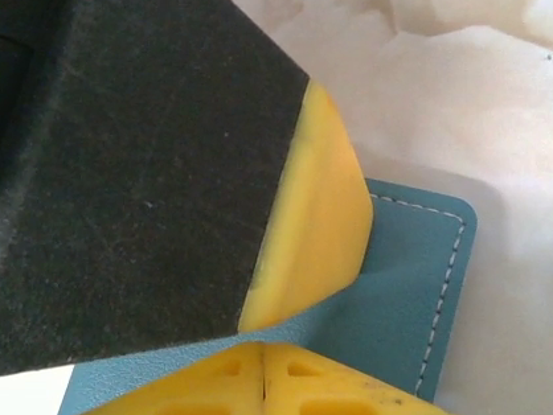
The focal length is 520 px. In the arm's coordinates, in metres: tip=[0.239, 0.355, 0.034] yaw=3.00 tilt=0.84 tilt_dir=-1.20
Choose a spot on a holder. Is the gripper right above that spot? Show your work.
Holder: pixel (421, 287)
Where the gripper would land: (321, 358)
Offset right in the picture ≈ 0.024 m
Offset up in the picture ≈ 0.015 m
Picture right, in the arm's axes = (cos(yaw), sin(yaw)) = (cos(3.00), sin(3.00)) = (-0.990, 0.141)
Picture up, in the arm's axes = (-sin(yaw), cos(yaw)) = (-0.141, -0.990)
Move = offset right × picture right + offset up × picture up = 0.024 × (-0.990, 0.141) + 0.015 × (-0.141, -0.990) = (-0.026, -0.011) m
Goal = tip + move = (0.239, 0.355) + (-0.026, -0.011) = (0.213, 0.344) m
Distance to move = √((-0.026)² + (-0.011)²) = 0.028 m
Lined up (within 0.02 m)? 0.028 ≥ 0.02, so no
